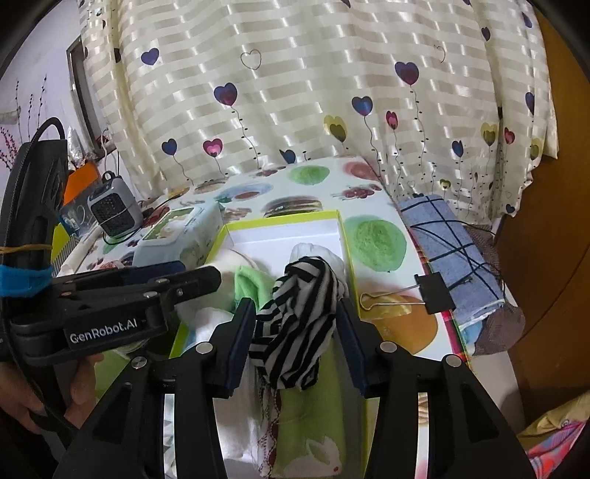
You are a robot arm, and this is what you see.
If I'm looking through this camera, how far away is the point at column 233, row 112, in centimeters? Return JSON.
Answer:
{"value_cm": 49.2}
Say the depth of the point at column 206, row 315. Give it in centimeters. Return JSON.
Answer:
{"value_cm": 14.1}
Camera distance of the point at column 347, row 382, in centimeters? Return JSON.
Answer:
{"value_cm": 13.2}
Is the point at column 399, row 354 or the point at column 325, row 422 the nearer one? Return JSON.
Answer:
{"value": "point at column 399, row 354"}
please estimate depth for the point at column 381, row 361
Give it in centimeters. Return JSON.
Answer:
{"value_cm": 7.1}
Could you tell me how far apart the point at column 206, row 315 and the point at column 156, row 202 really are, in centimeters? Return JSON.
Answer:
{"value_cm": 53.5}
